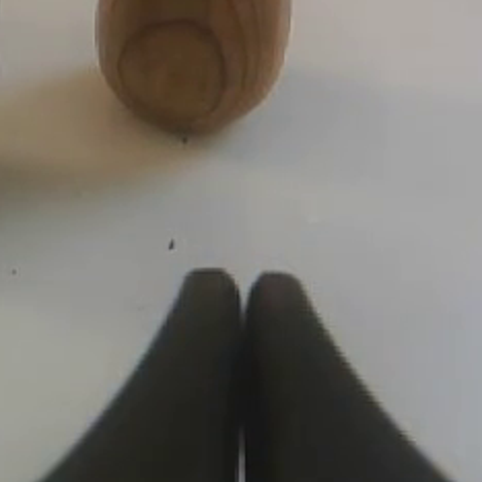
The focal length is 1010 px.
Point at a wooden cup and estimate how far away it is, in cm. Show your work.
Location: (159, 40)
Edge pixels: (97, 6), (289, 16)
Apparent size = √((289 - 97)² + (16 - 6)²) = 192 px
Actual size ≈ 7.1 cm
Distance = focal length · actual size / apparent size = 1010 · 7.1 / 192 = 37.3 cm
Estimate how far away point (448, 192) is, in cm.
38.9
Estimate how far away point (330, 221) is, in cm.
36.7
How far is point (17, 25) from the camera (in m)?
0.453
